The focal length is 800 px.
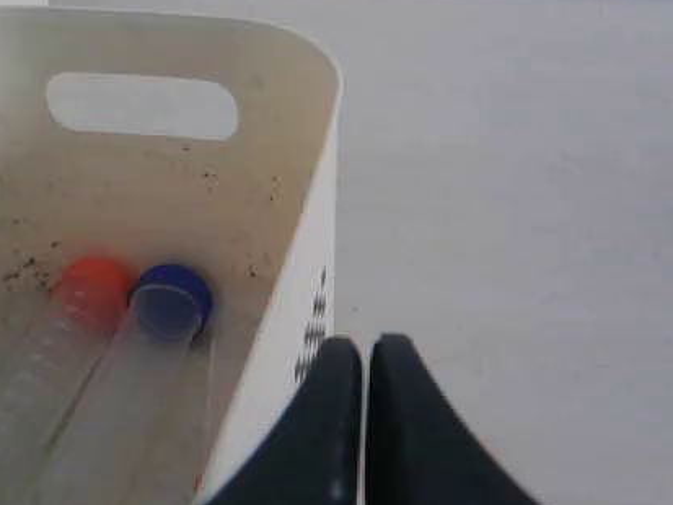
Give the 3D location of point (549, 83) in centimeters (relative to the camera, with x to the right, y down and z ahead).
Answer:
(14.4, -11.4, 53.0)

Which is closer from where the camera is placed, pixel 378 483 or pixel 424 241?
pixel 378 483

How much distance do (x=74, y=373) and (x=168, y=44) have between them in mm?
148

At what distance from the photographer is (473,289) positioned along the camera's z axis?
38.6 cm

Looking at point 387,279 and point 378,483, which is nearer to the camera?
point 378,483

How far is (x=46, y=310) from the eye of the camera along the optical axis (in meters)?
0.381

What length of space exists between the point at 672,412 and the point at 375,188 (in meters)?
0.194

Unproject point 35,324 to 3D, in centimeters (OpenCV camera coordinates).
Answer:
(-13.6, 3.2, 37.6)

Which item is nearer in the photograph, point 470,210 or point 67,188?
point 67,188

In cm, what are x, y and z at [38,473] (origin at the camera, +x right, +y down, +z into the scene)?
(-11.1, 8.2, 31.7)

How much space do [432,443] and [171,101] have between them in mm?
469

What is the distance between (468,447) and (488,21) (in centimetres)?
56.4

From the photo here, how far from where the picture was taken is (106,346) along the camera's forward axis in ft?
1.196

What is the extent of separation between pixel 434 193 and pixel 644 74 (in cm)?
20.1

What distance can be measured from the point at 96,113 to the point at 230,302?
0.211 m

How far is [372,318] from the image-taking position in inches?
14.74

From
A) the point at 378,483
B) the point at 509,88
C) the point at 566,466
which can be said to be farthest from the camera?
the point at 509,88

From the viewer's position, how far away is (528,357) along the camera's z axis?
353 mm

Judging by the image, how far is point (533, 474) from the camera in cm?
31.0

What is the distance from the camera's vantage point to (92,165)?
338 mm

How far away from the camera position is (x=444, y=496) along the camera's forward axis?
0.077 meters

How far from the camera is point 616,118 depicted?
49.4cm

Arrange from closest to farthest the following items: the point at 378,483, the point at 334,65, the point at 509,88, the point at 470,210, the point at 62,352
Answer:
1. the point at 378,483
2. the point at 334,65
3. the point at 62,352
4. the point at 470,210
5. the point at 509,88
